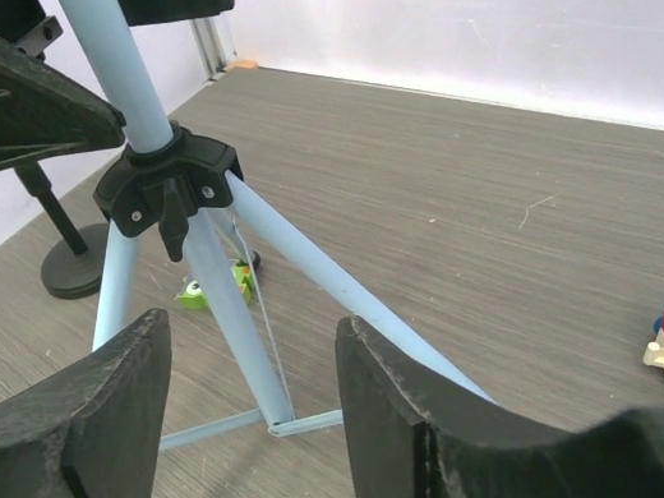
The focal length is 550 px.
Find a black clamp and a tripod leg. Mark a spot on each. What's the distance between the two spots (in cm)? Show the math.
Black clamp: at (166, 183), depth ≈ 22.2 cm
Tripod leg: at (252, 208), depth ≈ 24.9 cm
Difference across the image ≈ 3.5 cm
Depth difference = 24.9 - 22.2 = 2.7 cm
Straight-line distance = sqrt(difference across the image^2 + depth difference^2) = sqrt(3.5^2 + 2.7^2) = 4.4 cm
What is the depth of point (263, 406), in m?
0.369
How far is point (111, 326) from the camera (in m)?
0.250
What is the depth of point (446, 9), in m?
0.646
